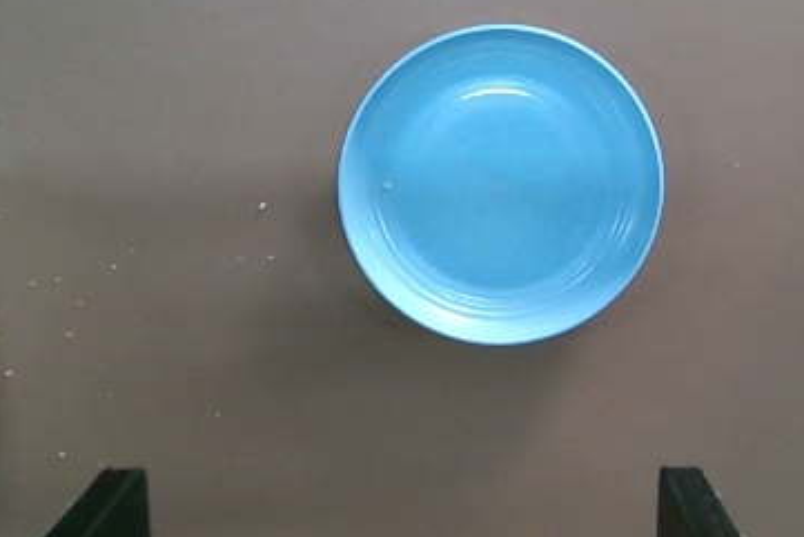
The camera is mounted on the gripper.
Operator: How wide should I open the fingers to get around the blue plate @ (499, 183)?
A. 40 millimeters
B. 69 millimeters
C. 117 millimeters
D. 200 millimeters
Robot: D
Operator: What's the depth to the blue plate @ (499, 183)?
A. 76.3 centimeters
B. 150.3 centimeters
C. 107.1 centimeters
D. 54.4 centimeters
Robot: D
